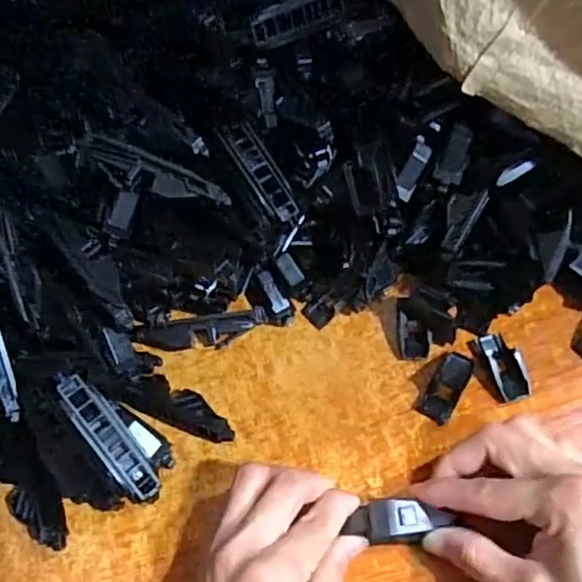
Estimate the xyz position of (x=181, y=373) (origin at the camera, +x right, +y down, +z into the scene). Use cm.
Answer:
(-6.5, 4.9, 36.1)

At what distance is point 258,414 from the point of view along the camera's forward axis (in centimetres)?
34.8

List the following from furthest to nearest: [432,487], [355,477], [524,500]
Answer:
[355,477], [432,487], [524,500]

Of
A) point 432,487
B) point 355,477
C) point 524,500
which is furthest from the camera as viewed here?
point 355,477

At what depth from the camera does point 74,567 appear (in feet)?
1.023

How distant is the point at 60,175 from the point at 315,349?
0.177 m

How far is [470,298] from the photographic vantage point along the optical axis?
0.355m

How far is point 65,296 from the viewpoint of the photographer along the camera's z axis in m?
0.330

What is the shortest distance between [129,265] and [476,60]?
21.0cm

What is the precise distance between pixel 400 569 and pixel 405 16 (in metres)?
0.289

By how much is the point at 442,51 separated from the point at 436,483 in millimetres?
222

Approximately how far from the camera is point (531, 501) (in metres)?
0.262

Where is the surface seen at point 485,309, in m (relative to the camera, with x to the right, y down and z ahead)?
(0.114, 0.011, 0.356)

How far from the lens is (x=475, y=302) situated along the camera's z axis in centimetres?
35.6

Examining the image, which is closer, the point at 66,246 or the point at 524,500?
the point at 524,500

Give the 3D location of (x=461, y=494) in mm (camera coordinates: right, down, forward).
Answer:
(80, 95, 283)

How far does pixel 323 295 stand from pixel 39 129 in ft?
0.635

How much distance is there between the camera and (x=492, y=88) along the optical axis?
31.5 centimetres

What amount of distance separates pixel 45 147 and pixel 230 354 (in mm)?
161

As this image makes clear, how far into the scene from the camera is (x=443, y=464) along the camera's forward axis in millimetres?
308

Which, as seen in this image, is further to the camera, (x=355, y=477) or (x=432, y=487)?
(x=355, y=477)

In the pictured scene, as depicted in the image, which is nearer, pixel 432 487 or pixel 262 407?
pixel 432 487

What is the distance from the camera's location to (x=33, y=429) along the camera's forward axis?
0.331 metres
